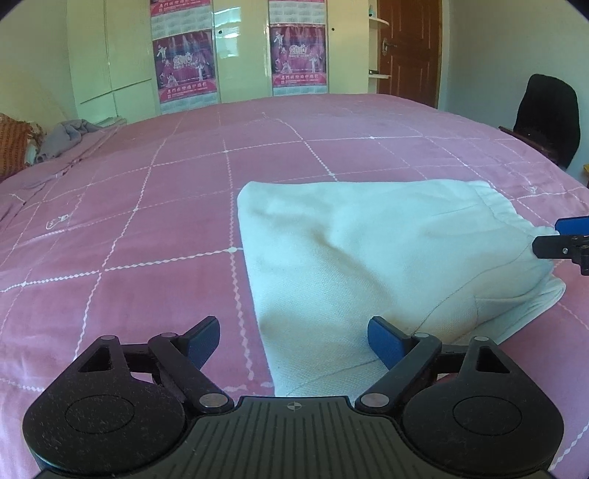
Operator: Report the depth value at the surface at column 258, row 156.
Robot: approximately 45.9 cm
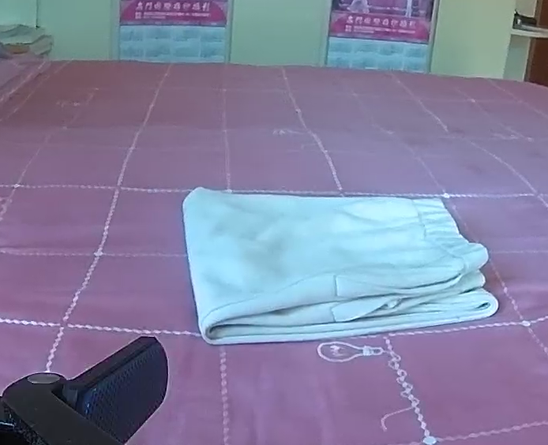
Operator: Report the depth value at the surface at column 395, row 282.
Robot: approximately 66.6 cm
